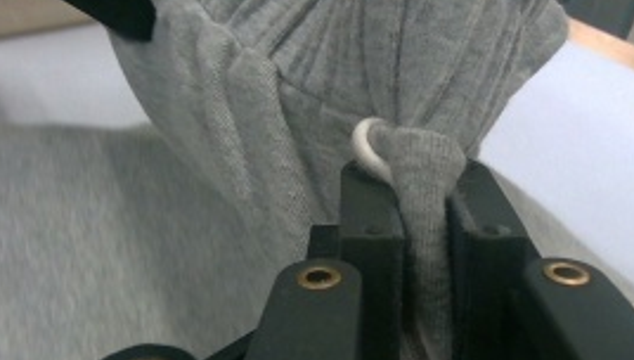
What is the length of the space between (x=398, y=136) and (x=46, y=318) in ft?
0.432

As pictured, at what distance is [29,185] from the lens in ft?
0.708

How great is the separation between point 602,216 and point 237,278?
0.538 ft

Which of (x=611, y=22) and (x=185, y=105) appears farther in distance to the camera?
(x=611, y=22)

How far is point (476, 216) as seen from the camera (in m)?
0.083

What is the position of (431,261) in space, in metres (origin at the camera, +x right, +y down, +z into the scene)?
(0.021, 0.015, 0.090)

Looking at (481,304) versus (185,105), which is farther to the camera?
(185,105)

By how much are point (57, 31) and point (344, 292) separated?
0.335 metres

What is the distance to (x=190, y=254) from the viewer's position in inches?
7.39

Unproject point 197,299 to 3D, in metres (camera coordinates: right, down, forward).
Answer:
(-0.039, 0.040, 0.173)

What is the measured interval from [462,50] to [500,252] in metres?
0.043

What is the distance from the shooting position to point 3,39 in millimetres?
330

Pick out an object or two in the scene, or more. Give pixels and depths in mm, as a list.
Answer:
- white drawstring (365, 143): 104 mm

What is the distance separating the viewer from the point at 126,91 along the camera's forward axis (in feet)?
0.956

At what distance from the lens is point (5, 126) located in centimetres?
25.1

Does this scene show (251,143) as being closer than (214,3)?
Yes

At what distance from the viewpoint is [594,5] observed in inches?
62.51

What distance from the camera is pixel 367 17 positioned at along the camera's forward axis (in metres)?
0.107
